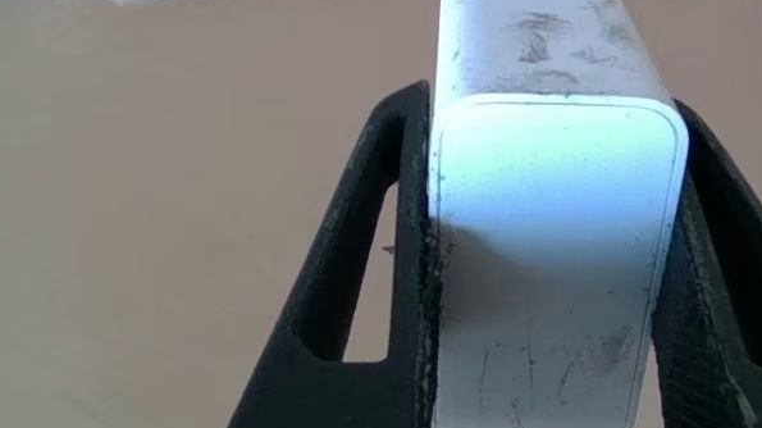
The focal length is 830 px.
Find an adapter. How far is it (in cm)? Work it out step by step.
Pixel: (555, 217)
Endpoints: (429, 208), (672, 223)
Span in the image = sqrt((672 - 429)^2 + (223 - 208)^2) = 243 px
True span ≈ 2.9 cm
Depth = focal length * true span / span in the image = 830 * 2.9 / 243 = 9.9 cm
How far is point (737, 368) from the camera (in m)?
0.078
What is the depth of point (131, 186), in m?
0.338
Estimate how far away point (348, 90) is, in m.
0.393
